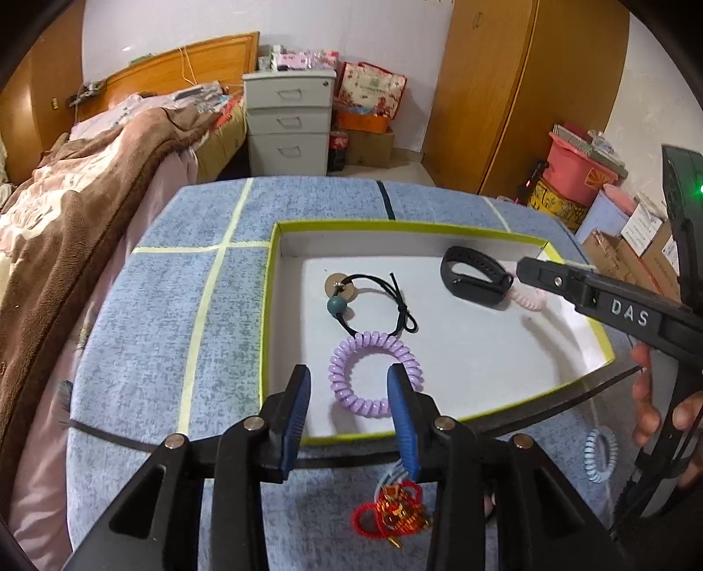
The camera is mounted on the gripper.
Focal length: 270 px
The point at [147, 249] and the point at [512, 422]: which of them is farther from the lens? The point at [147, 249].
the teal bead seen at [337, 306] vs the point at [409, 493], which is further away The teal bead seen at [337, 306].
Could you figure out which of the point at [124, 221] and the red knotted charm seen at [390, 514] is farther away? The point at [124, 221].
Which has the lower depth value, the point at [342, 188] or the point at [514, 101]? The point at [342, 188].
